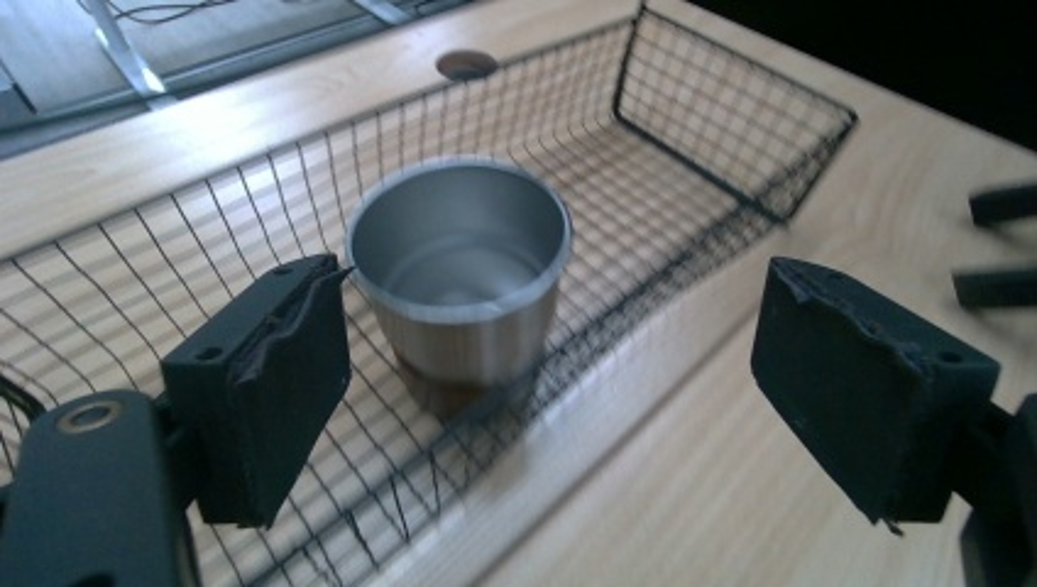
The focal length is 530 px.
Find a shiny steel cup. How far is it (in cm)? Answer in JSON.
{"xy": [458, 240], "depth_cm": 23.1}
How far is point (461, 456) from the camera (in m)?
0.223
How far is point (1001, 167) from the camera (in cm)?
37.8
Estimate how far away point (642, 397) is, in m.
0.246
